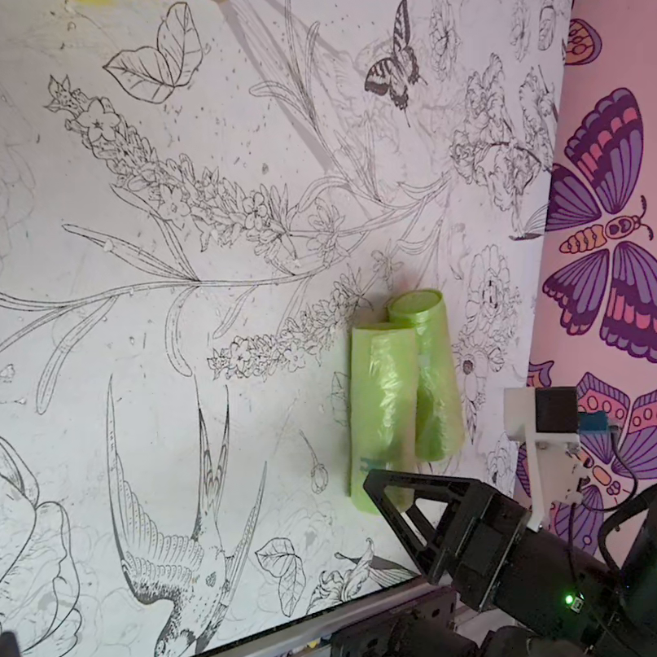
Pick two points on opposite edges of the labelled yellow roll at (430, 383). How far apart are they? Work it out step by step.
Real size ≈ 13.8 cm
Edge pixels: (412, 292), (446, 457)
Apparent size = √((446 - 412)² + (457 - 292)²) = 168 px
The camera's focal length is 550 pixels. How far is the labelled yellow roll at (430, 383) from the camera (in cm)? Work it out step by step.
Distance = focal length · real size / apparent size = 550 · 13.8 / 168 = 45.2 cm
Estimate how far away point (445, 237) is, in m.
0.52
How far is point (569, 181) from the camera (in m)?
0.74
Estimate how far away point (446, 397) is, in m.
0.46
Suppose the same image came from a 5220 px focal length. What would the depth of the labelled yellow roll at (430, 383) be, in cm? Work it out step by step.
Distance = focal length · real size / apparent size = 5220 · 13.8 / 168 = 428.8 cm
